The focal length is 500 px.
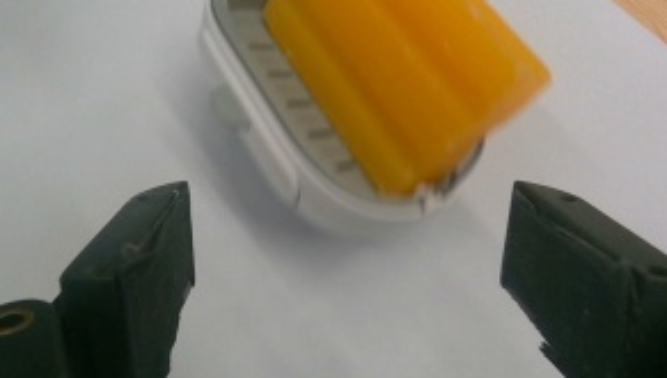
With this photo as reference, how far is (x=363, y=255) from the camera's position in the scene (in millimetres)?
221

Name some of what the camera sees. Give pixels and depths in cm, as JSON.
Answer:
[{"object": "dish", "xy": [264, 129], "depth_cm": 18.9}]

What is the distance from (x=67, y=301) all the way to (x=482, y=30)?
0.503 feet

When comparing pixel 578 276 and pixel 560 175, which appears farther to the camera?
pixel 560 175

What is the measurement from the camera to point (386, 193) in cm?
18.8

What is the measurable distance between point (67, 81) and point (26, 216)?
0.241 ft

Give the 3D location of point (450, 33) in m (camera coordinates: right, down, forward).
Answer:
(0.040, -0.054, 0.175)

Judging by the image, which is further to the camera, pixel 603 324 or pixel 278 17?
pixel 278 17

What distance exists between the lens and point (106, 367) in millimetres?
67

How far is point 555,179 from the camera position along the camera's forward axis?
0.25 meters

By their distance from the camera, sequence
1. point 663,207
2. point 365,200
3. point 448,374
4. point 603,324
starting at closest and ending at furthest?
point 603,324, point 365,200, point 448,374, point 663,207

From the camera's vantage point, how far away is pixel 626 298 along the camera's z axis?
0.228ft

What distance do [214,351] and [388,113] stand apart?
116 millimetres

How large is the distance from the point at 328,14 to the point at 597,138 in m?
0.16

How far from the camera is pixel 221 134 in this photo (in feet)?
0.79

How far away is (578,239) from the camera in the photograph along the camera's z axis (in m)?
0.08

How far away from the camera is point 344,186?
18.3 cm

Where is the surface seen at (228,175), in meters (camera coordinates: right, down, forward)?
(-0.049, -0.006, 0.231)
